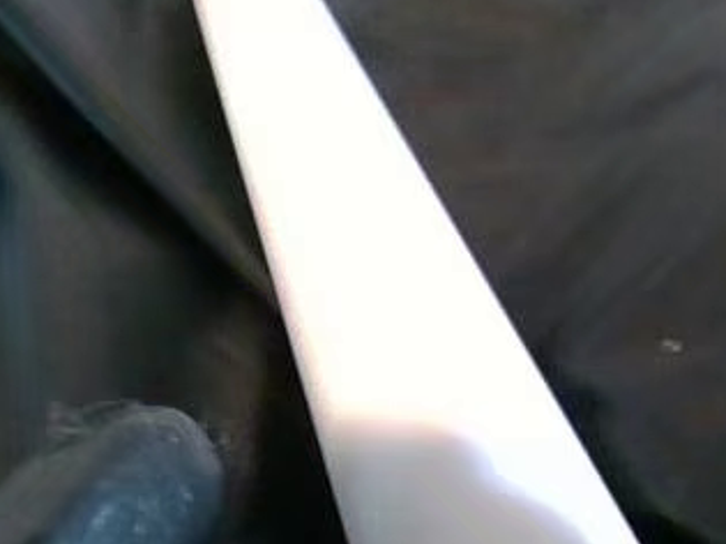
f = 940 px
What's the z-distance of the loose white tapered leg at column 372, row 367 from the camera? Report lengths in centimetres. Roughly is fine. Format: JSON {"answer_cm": 12}
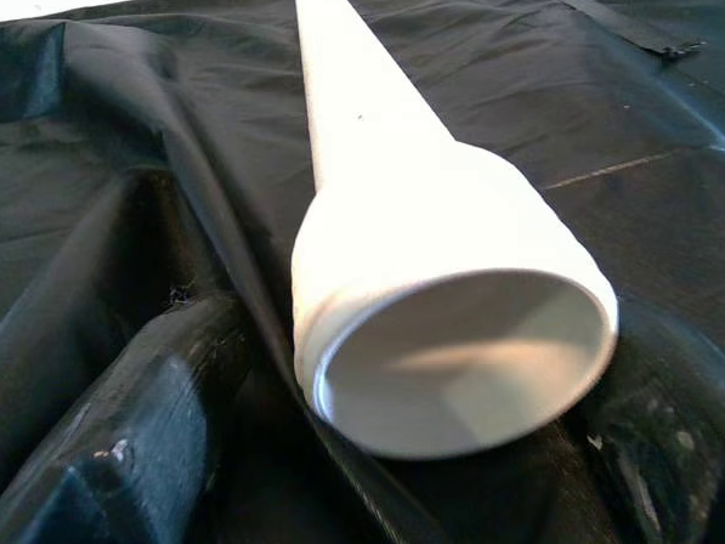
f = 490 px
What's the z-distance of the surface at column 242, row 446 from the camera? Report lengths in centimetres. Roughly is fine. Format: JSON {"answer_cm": 9}
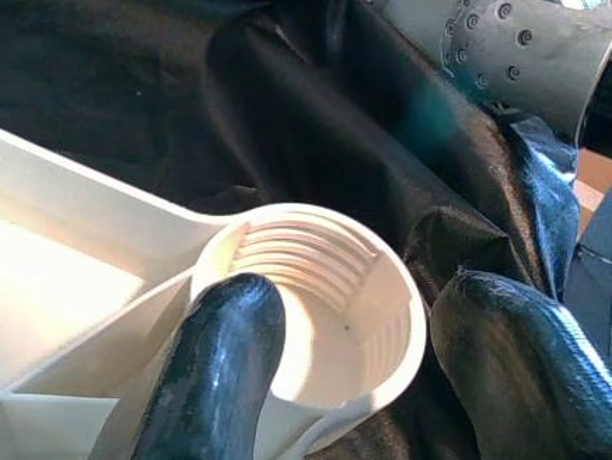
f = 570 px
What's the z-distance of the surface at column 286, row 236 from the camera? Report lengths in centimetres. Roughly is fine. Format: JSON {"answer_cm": 16}
